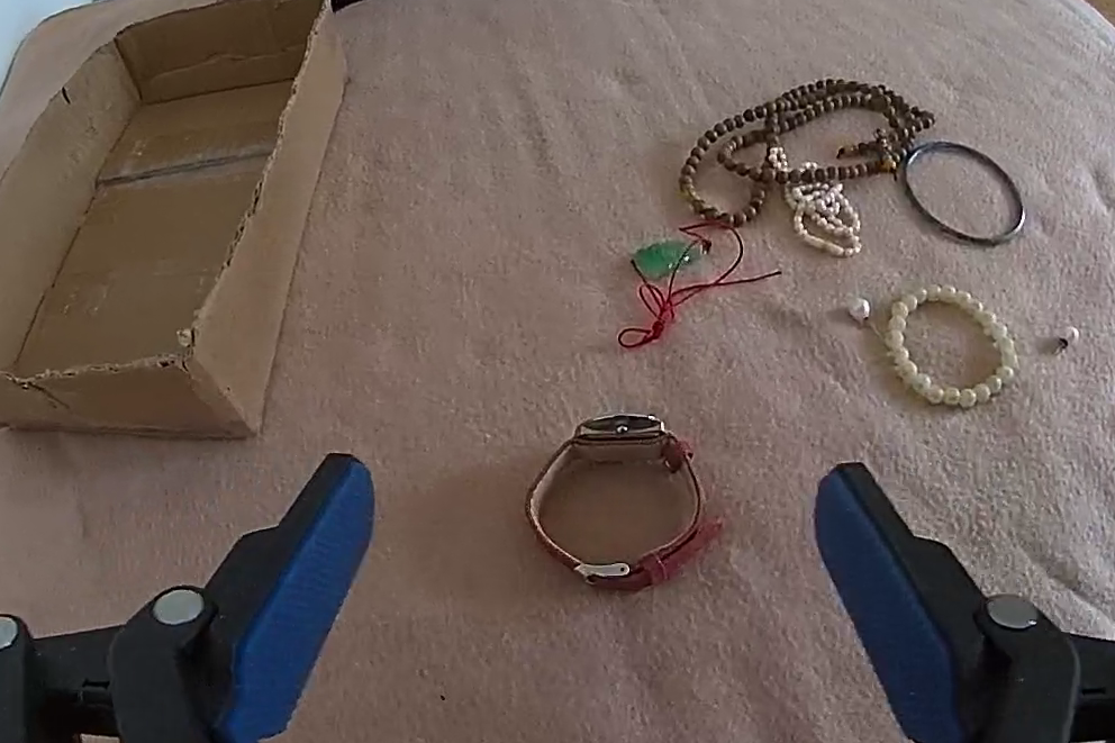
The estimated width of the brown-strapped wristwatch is 2.5 inches.
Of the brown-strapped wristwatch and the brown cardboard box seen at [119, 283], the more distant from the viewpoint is the brown cardboard box.
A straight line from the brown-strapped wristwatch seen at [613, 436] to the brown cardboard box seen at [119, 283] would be 10.9 inches long.
